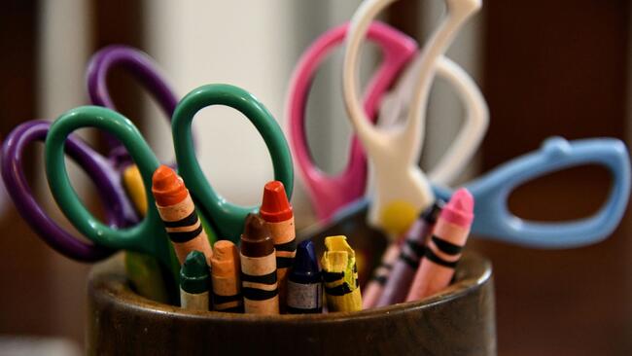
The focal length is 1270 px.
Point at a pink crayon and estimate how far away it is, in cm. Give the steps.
Pixel: (443, 246)
Endpoints: (417, 300), (468, 191)
Apparent size = sqrt((468 - 417)^2 + (300 - 191)^2) = 120 px
Actual size ≈ 3.2 cm
Distance from the camera = focal length * actual size / apparent size = 1270 * 3.2 / 120 = 33.9 cm
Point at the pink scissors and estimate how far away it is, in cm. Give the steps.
Pixel: (373, 103)
Endpoints: (301, 175), (441, 56)
Apparent size = sqrt((441 - 301)^2 + (175 - 56)^2) = 184 px
Actual size ≈ 6.1 cm
Distance from the camera = focal length * actual size / apparent size = 1270 * 6.1 / 184 = 42.1 cm
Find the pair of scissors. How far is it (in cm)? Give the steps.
Pixel: (148, 164)
Endpoints: (52, 192), (286, 145)
Apparent size = sqrt((286 - 52)^2 + (192 - 145)^2) = 239 px
Actual size ≈ 6.2 cm
Distance from the camera = focal length * actual size / apparent size = 1270 * 6.2 / 239 = 32.9 cm
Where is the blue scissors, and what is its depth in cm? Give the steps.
Pixel: (533, 169)
Endpoints: (334, 222), (629, 181)
Apparent size = sqrt((629 - 334)^2 + (222 - 181)^2) = 298 px
Actual size ≈ 9.4 cm
Distance from the camera = focal length * actual size / apparent size = 1270 * 9.4 / 298 = 40.1 cm
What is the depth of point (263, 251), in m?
0.30
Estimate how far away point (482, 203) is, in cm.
40.2
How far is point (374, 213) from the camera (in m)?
0.40
